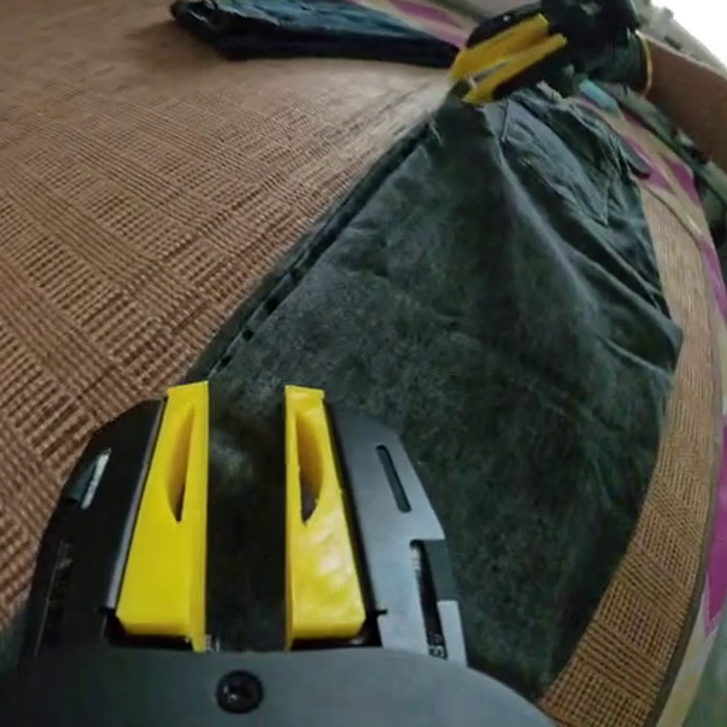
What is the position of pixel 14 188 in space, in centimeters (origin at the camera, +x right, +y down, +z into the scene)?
(-28.0, -15.7, 23.1)

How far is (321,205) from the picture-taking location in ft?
0.99

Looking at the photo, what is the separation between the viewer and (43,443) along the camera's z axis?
0.525 feet

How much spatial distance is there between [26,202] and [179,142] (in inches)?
5.68

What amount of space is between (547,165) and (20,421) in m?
0.53

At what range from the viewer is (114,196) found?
252 millimetres

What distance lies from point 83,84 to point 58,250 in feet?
0.98

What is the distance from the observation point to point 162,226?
25.0 centimetres

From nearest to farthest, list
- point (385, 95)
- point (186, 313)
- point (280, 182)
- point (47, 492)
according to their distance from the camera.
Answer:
point (47, 492), point (186, 313), point (280, 182), point (385, 95)

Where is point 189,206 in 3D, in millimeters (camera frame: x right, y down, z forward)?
(-124, -120, 266)

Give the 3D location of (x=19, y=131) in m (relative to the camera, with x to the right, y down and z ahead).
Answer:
(-0.330, -0.251, 0.265)

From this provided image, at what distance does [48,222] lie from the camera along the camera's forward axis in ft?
0.74

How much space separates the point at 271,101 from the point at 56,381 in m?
0.36

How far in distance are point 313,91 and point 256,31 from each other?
14.2 centimetres

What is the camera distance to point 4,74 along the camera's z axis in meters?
0.32

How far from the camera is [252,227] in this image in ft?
0.89

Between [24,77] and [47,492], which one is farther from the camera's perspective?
[24,77]

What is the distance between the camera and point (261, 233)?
270 millimetres

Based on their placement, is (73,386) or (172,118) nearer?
(73,386)

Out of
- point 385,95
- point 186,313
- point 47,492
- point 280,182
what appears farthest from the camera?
point 385,95

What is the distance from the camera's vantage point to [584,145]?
48.2cm

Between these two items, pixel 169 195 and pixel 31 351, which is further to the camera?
pixel 169 195

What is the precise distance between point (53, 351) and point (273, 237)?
0.17 m
